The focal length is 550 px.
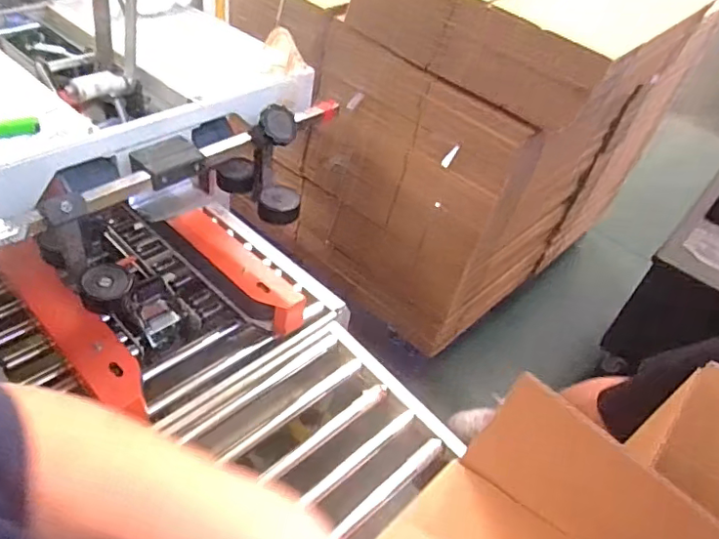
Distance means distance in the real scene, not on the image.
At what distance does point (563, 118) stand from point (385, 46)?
44.2cm

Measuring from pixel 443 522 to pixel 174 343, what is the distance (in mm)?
788

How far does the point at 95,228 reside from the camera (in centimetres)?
122.9

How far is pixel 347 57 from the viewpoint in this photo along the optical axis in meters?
1.409

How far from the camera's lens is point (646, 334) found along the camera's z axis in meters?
1.710

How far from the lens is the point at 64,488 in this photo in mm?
224

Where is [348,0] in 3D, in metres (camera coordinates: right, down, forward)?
(-0.039, -0.621, 1.366)

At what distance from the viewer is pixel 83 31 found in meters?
1.061

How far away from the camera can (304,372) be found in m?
1.133

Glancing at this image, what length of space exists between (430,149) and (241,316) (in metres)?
0.595

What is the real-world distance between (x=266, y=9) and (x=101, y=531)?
1.415m

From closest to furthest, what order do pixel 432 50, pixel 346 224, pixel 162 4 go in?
pixel 162 4
pixel 432 50
pixel 346 224

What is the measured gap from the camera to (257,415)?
1088 mm

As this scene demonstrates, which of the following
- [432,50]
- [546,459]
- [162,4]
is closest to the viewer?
[546,459]

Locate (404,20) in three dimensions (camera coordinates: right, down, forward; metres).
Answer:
(0.085, -0.529, 1.271)

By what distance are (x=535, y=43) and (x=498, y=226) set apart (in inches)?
16.77

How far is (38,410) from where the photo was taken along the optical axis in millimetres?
237

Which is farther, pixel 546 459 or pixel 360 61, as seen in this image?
pixel 360 61

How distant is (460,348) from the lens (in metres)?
2.076

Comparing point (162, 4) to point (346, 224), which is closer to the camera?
point (162, 4)

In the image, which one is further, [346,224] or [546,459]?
[346,224]

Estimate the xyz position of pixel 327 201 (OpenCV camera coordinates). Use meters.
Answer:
(-0.104, -0.192, 1.642)

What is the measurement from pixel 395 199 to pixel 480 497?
1.078 metres
